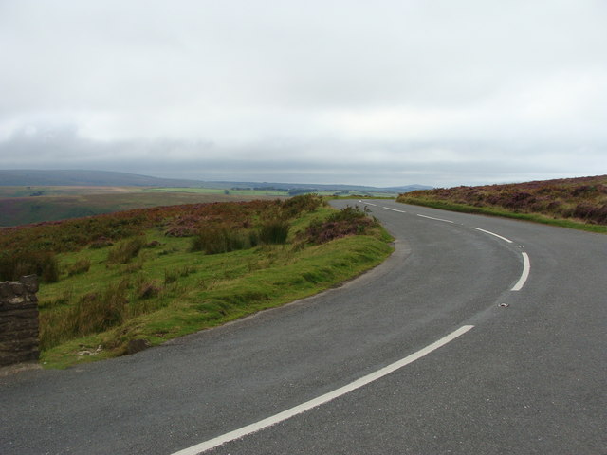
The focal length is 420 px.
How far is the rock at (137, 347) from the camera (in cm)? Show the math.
Edge pixels: (126, 348), (147, 342)
Actual size ≈ 33.2 cm
Size in pixels = √((147 − 126)² + (348 − 342)²) = 22 px
Distance from the camera = focal length × actual size / size in pixels = 420 × 33.2 / 22 = 633.8 cm
